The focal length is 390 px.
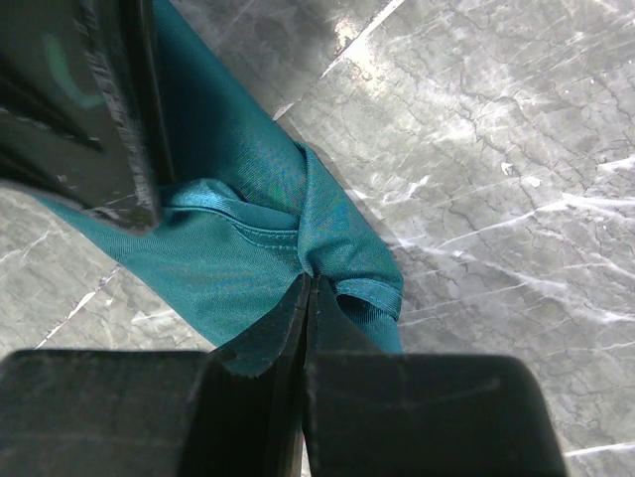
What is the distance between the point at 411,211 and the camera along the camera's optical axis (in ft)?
0.487

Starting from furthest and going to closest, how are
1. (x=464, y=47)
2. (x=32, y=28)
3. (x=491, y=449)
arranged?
(x=464, y=47) > (x=32, y=28) > (x=491, y=449)

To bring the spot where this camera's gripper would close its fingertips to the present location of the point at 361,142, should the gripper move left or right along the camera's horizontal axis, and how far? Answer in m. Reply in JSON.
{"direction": "right", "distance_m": 0.019}

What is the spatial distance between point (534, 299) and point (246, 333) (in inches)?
4.57

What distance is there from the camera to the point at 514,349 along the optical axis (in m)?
0.156

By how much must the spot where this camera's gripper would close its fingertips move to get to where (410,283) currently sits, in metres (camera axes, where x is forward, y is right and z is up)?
(0.006, 0.039, 0.000)

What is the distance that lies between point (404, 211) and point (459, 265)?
0.100 ft

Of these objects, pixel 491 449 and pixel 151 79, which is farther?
pixel 151 79

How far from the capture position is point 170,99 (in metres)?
0.141

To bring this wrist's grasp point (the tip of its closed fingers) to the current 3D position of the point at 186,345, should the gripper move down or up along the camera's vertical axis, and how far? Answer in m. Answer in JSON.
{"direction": "down", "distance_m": 0.031}

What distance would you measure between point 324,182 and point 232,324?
68 millimetres

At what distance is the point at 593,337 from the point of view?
0.493ft

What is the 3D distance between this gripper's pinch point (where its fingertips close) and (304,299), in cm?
3.5

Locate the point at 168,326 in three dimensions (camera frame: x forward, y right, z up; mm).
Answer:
(177, -71, -41)

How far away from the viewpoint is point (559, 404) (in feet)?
0.522

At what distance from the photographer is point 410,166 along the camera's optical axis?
14.5 centimetres

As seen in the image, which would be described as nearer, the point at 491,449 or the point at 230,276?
the point at 491,449

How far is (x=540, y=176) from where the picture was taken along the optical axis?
0.139 m

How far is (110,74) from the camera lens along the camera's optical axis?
8.8 centimetres

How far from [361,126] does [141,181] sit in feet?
0.254

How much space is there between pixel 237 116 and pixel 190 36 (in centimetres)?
3.4

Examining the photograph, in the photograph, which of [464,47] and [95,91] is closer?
[95,91]

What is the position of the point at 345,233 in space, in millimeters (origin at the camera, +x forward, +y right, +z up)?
(141, 7, 1)

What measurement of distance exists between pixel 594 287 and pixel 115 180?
0.557 feet

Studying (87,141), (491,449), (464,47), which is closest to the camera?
(491,449)

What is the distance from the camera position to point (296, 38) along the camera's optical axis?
5.49 inches

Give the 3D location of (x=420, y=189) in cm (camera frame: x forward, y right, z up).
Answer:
(14.6, 3.6, 1.8)
